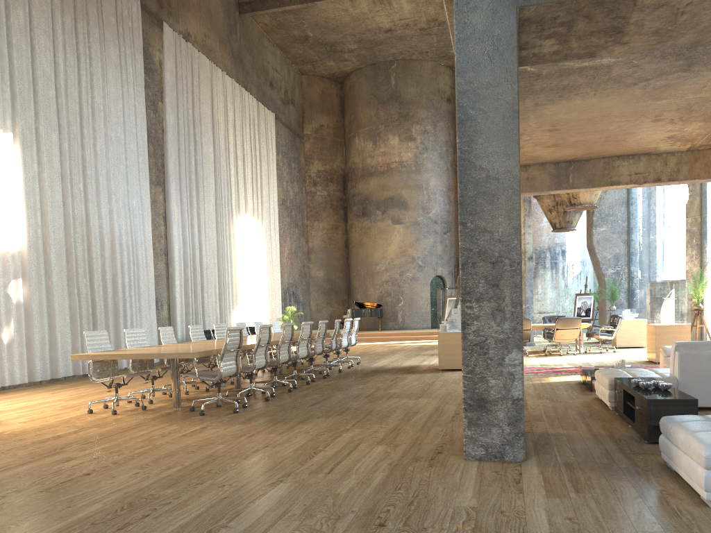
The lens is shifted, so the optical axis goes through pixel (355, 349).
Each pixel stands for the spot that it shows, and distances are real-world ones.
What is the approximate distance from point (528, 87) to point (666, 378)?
3895 mm

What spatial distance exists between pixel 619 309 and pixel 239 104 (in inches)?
1535

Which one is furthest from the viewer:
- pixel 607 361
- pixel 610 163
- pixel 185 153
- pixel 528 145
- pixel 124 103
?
pixel 185 153

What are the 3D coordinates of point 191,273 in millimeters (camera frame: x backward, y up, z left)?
(-16554, 2060, 4455)

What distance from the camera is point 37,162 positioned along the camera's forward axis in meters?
11.3

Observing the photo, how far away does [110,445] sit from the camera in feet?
18.4

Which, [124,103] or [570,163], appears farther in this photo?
[124,103]

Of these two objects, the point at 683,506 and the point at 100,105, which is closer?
the point at 683,506

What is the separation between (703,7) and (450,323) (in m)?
19.9

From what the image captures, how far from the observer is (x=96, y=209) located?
12.9m

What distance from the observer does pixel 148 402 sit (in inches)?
330

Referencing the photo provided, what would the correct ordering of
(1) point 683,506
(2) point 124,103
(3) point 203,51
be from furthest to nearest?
(3) point 203,51 → (2) point 124,103 → (1) point 683,506

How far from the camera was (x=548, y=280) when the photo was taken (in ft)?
80.4

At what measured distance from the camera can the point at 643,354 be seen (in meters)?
13.6

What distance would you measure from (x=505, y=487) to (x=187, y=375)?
14.8 feet

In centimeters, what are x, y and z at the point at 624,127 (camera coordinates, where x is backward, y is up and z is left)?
(-939, 341, -414)

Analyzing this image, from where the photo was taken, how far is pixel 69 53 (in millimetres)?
12098

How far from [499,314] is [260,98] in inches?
793

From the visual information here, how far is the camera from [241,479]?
4.27 metres

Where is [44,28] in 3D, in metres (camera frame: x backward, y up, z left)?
(-11.45, 6.03, 5.83)

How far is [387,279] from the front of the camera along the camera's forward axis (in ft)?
85.5

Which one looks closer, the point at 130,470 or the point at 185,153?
the point at 130,470

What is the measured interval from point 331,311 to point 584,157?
56.7 ft
